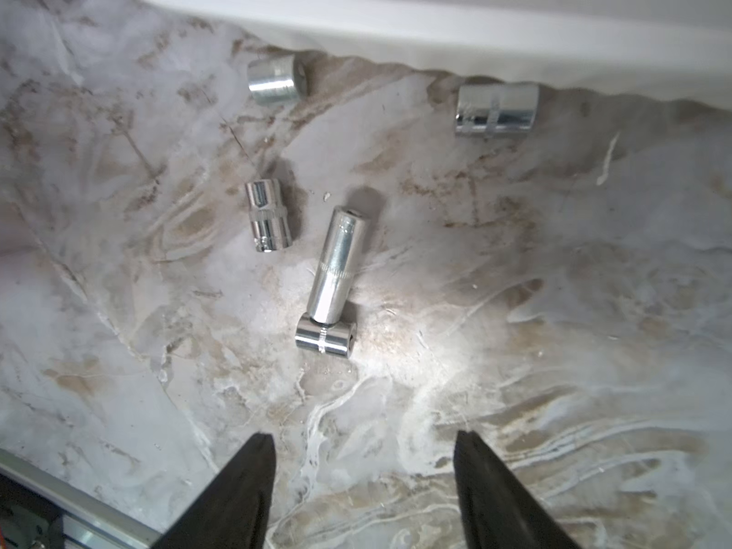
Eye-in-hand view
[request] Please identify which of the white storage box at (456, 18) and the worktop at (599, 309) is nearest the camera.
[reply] That's the white storage box.
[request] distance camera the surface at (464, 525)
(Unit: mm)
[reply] Looks like 91 mm.
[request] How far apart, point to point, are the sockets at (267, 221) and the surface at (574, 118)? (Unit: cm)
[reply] Approximately 13 cm.
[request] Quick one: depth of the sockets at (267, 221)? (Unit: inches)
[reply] It's about 5 in away.
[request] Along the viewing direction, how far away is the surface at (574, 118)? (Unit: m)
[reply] Maybe 0.11 m.
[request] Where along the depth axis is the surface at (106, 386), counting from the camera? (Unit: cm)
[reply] It's 21 cm away.
